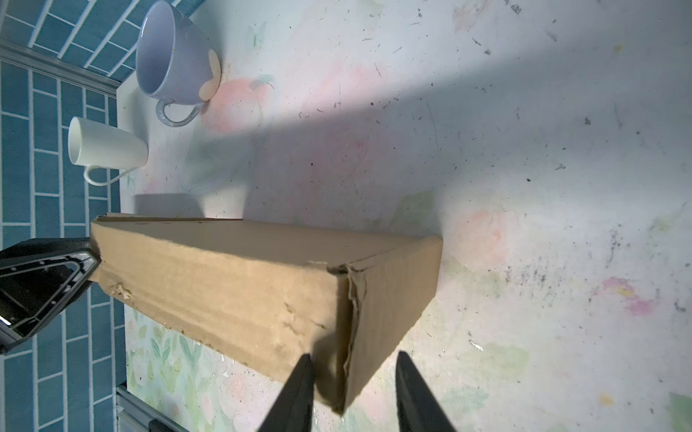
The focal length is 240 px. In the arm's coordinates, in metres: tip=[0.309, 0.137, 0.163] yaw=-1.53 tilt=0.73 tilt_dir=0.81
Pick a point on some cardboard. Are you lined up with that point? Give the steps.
Cardboard: pixel (272, 291)
Where the gripper would land, going straight down: (349, 365)
Offset right in the picture ≈ -0.034 m
Offset up in the picture ≈ 0.024 m
Picture right, in the arm's axes = (cos(yaw), sin(yaw)) = (cos(-1.53), sin(-1.53)) = (0.041, -0.999)
Picture up, in the arm's axes = (-sin(yaw), cos(yaw)) = (0.999, 0.041)
Move = offset right × picture right + offset up × picture up = -0.034 × (0.041, -0.999) + 0.024 × (0.999, 0.041) = (0.023, 0.035) m
New position = tip + move = (0.309, 0.137) + (0.023, 0.035) = (0.332, 0.172) m
Distance to move = √(0.023² + 0.035²) = 0.042 m
Lined up (within 0.02 m)? 0.042 ≥ 0.02, so no
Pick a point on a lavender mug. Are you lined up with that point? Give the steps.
Lavender mug: pixel (178, 66)
Where the gripper would land, going straight down: (349, 365)
Offset right in the picture ≈ -0.314 m
Offset up in the picture ≈ 0.258 m
Picture right, in the arm's axes = (cos(yaw), sin(yaw)) = (cos(-1.53), sin(-1.53)) = (0.041, -0.999)
Picture up, in the arm's axes = (-sin(yaw), cos(yaw)) = (0.999, 0.041)
Move = offset right × picture right + offset up × picture up = -0.314 × (0.041, -0.999) + 0.258 × (0.999, 0.041) = (0.245, 0.324) m
New position = tip + move = (0.309, 0.137) + (0.245, 0.324) = (0.554, 0.461) m
Distance to move = √(0.245² + 0.324²) = 0.406 m
Lined up (within 0.02 m)? 0.406 ≥ 0.02, so no
